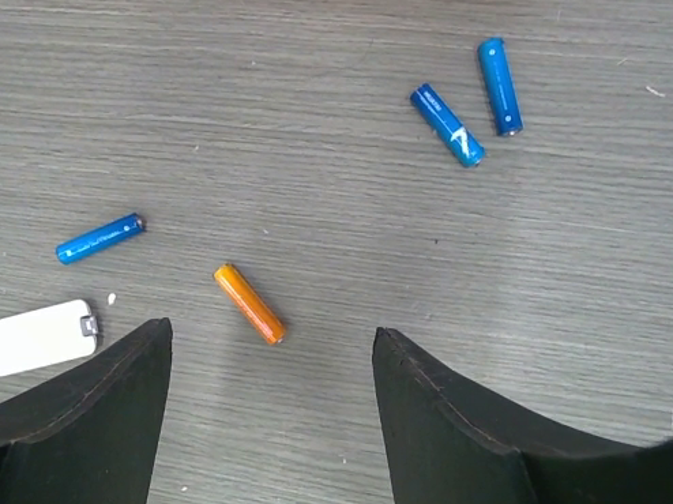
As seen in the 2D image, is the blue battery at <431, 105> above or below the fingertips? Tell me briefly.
In the 2D image, the blue battery at <431, 105> is above the fingertips.
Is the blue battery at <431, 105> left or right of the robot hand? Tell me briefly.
Right, that's it.
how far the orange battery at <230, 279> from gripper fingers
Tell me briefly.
I estimate 9.4 cm.
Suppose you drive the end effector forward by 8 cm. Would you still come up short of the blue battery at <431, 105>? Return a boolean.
True
